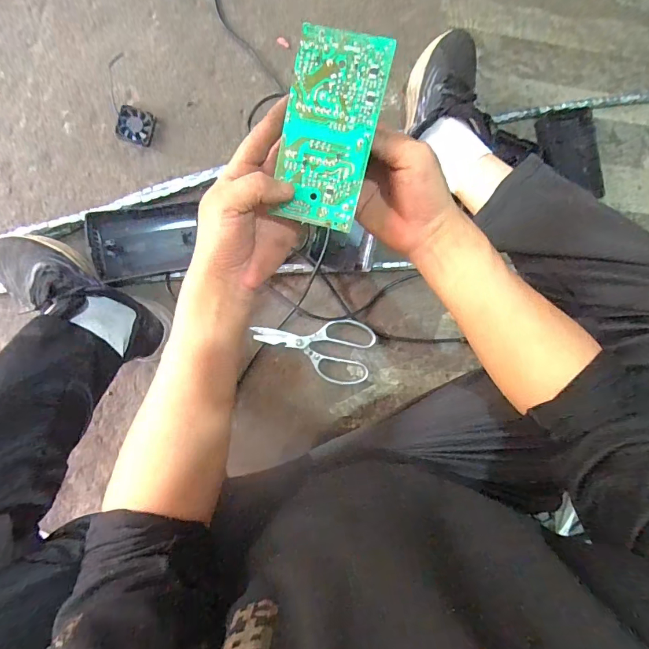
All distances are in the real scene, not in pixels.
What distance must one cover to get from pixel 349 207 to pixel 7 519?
358mm

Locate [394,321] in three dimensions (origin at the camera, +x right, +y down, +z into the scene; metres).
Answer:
(0.120, -0.005, 0.675)

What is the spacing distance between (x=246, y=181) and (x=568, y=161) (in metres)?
0.69

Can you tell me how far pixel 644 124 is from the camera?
0.74 m

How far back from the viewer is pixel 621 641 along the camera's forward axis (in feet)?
0.54

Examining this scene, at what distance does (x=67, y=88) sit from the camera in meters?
0.60

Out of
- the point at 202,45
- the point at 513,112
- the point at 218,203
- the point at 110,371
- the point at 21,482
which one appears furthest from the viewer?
the point at 513,112

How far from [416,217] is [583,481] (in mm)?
242

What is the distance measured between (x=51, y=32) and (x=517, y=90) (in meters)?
0.76

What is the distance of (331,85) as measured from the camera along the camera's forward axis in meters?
0.29

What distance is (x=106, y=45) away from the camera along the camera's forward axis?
60.8 centimetres

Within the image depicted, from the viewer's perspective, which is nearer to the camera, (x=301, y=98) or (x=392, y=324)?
(x=301, y=98)

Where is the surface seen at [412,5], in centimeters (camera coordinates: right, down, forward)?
(14.9, -54.0, 67.1)

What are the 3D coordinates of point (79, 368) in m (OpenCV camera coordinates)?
(-0.270, 0.048, 0.437)

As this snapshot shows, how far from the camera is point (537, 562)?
20.5 cm

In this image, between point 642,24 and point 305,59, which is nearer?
point 305,59

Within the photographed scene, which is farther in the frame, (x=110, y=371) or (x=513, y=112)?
(x=513, y=112)

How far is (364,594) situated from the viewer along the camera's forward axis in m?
0.21

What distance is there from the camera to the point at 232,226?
0.30 m

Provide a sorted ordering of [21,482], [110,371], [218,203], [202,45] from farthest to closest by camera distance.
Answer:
1. [202,45]
2. [110,371]
3. [21,482]
4. [218,203]

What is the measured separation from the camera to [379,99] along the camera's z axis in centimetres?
29.2

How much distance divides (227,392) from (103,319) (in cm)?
27.0

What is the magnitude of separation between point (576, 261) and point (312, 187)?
311 millimetres
